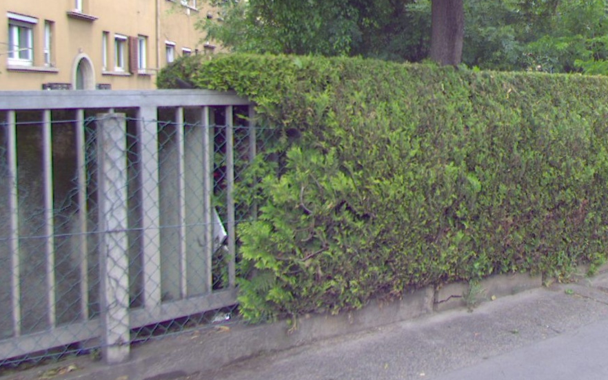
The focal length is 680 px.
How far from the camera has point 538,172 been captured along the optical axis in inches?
189

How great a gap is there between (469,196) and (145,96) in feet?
7.04

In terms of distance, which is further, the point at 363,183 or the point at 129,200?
the point at 363,183

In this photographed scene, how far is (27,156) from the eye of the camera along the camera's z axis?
329 cm

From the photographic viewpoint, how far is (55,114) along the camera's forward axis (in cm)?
332

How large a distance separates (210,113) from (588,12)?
1108cm

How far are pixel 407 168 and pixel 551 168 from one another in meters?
1.49

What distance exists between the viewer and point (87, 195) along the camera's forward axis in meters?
3.30

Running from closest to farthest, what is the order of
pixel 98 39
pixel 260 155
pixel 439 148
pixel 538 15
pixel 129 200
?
1. pixel 129 200
2. pixel 260 155
3. pixel 439 148
4. pixel 538 15
5. pixel 98 39

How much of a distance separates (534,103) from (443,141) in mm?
1037

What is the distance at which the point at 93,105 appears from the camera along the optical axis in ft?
11.0

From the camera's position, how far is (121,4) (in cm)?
2250

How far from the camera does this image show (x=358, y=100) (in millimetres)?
3872

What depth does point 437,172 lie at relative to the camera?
419 centimetres

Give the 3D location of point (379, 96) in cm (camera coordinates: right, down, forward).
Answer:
(44, -53, 396)

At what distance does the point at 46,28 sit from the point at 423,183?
629 inches

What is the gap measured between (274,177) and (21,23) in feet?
48.5

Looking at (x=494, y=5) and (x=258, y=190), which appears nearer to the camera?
(x=258, y=190)

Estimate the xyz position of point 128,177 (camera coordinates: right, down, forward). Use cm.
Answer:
(-84, -7, 353)

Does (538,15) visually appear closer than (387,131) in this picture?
No

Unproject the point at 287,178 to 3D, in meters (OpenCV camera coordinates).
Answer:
(-0.08, -0.06, 3.74)

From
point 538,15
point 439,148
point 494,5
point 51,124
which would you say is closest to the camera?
point 51,124

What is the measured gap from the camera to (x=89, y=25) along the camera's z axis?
65.8 ft
